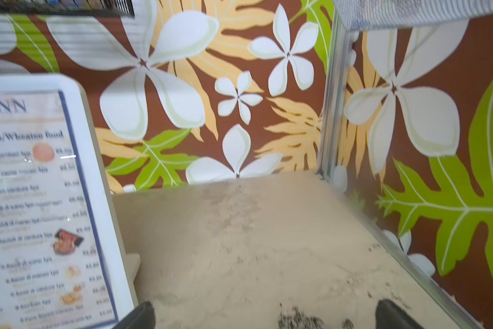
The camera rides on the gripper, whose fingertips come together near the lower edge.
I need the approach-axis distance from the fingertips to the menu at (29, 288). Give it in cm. roughly 6.9 centimeters
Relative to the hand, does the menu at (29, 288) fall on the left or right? left
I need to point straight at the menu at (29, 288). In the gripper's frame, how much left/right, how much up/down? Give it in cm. left: 20.1 centimeters and down: 7.0 centimeters
